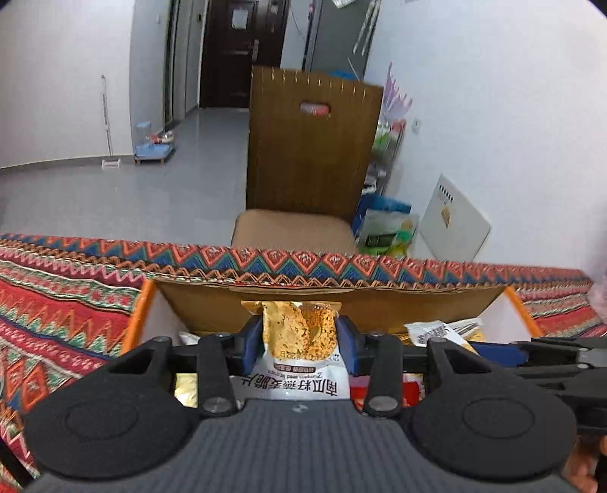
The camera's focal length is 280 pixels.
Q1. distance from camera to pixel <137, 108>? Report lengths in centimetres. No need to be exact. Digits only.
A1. 195

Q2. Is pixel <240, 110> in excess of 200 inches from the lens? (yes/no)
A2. No.

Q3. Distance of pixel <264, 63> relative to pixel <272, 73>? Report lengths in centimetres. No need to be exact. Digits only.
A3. 364

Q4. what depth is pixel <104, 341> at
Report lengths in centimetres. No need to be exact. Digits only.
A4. 20

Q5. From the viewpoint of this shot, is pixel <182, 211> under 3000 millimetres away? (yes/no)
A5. Yes.

